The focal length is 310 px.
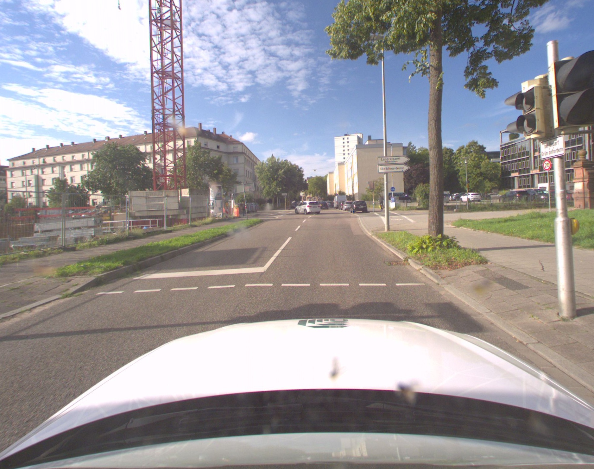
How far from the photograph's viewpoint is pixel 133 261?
8.56 m

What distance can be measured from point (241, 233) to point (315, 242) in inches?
267

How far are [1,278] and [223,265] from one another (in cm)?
456

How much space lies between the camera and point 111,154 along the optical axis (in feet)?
135

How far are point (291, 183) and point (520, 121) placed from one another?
201 ft

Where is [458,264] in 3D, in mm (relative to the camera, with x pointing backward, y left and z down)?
(-6313, -3402, 612)

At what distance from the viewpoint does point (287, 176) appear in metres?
63.0

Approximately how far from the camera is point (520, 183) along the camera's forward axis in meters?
67.4

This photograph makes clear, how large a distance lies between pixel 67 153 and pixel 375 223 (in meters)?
91.1

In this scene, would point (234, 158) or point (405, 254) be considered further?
point (234, 158)

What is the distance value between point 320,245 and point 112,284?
20.3ft

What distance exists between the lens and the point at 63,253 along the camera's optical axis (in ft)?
35.2

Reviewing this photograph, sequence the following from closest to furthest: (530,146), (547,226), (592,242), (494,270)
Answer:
(494,270) → (592,242) → (547,226) → (530,146)

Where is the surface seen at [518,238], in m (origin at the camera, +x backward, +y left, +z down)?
(-9.10, -6.88, 0.12)

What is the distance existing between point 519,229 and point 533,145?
6971 cm

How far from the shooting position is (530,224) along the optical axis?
11253mm

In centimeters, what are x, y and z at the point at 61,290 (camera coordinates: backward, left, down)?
(-649, 455, 105)

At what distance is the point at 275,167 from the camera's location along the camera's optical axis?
2426 inches

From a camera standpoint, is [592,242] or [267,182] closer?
[592,242]

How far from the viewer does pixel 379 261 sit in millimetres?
7811

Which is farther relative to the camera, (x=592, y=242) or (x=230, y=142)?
(x=230, y=142)

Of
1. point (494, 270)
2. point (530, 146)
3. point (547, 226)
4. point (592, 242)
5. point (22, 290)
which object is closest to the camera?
point (494, 270)

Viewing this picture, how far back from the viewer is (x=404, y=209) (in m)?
32.9
